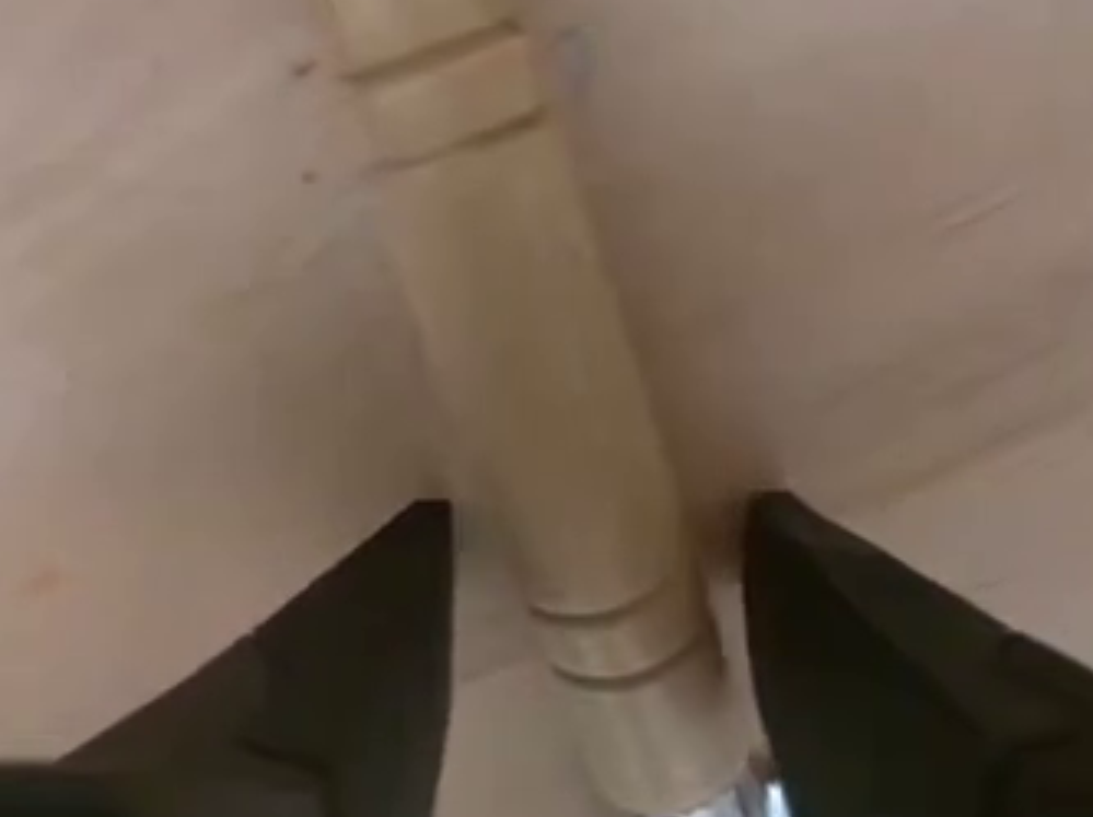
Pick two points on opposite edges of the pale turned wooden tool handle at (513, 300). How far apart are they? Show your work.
Actual size ≈ 1.6 cm
Edge pixels: (420, 330), (602, 272)
Apparent size = √((602 − 420)² + (330 − 272)²) = 191 px
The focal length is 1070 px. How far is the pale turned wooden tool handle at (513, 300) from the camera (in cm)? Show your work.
Depth = focal length × actual size / apparent size = 1070 × 1.6 / 191 = 9.0 cm
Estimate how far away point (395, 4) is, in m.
0.083
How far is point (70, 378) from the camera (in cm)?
10.3
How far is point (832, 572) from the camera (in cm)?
8.5
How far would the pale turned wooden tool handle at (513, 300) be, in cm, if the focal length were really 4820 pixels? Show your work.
Depth = focal length × actual size / apparent size = 4820 × 1.6 / 191 = 40.4 cm
